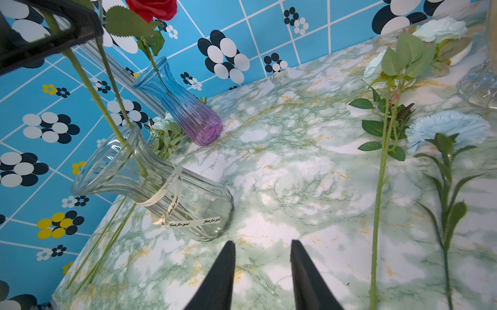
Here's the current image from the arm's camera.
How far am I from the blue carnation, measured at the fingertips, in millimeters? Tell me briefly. Distance from the fingertips to the blue carnation: 254 mm.
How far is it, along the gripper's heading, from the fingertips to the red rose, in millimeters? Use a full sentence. Along the tool axis, the red rose sits beyond the tool tip by 230 mm.
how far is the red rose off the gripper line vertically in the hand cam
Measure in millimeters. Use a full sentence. In the gripper frame, the vertical correction needed to align with the red rose is 143 mm up.
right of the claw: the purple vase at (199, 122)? no
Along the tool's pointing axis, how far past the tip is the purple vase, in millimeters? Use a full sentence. Counting only the direction the gripper points, the purple vase is ahead of the jaw tips by 388 mm.
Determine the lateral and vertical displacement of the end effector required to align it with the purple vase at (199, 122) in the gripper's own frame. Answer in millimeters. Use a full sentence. The in-plane displacement from the gripper axis to the purple vase at (199, 122) amounts to 162 mm left and 54 mm down.
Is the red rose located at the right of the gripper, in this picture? no
